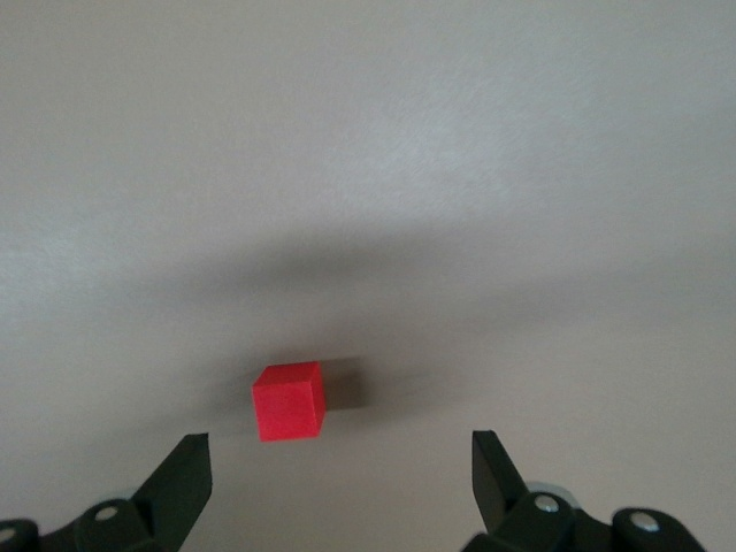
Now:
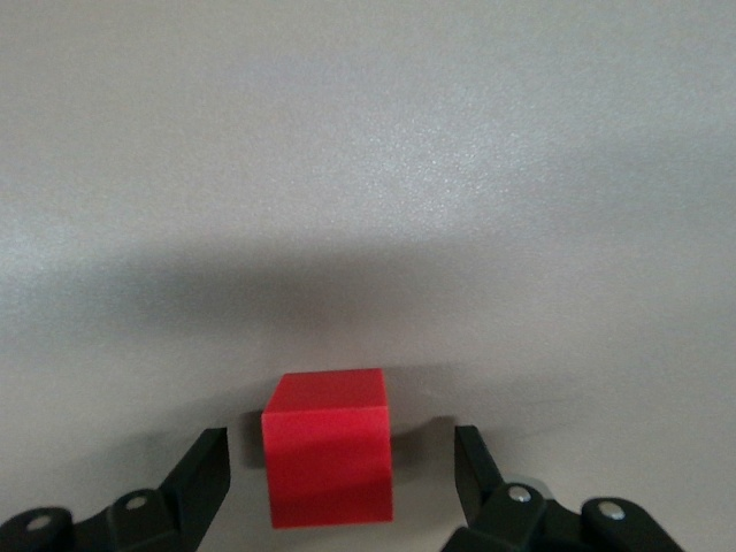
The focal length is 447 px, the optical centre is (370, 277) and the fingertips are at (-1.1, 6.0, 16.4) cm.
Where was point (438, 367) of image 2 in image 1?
[352, 358]
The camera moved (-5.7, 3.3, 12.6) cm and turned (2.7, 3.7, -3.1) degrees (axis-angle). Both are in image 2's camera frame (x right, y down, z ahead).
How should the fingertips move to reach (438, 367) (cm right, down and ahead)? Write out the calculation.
In image 1: (352, 358)
Lens distortion: small
Corrected for the turn = (352, 358) rotated by (-2.7, -3.7, 3.1) degrees = (318, 379)
Shift in x = 318 − 438 = -120 px
Pixels from centre = 318 − 370 = -52 px
Depth = (focal length × move right − pixels from centre × move ahead) ÷ shift = (447 × (-5.7) − (-52) × 12.6) ÷ (-120) = (-2547.9 − (-655.2)) ÷ (-120) = -1892.7 ÷ (-120) = 15.8 cm
Right of the camera = (x − centre x) × depth ÷ focal length = (438 − 370) × 15.8 ÷ 447 = 2.4 cm
Down from the camera = (y − centre y) × depth ÷ focal length = (367 − 277) × 15.8 ÷ 447 = 3.2 cm
From the fingertips = (right, down, depth) − fingertips = (2.4, 3.2, 15.8) − (-1.1, 6.0, 16.4) = (3.5, -2.8, -0.6) cm
Is that point where the fingertips would close? no
